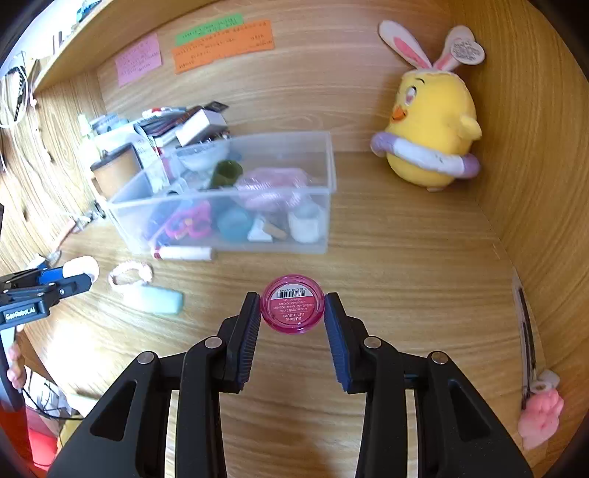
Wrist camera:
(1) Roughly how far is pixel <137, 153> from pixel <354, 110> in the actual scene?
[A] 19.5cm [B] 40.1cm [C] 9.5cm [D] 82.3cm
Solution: [B] 40.1cm
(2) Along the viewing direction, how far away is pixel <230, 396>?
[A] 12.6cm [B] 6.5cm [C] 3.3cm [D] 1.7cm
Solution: [A] 12.6cm
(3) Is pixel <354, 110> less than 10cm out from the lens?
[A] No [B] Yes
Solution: [A] No
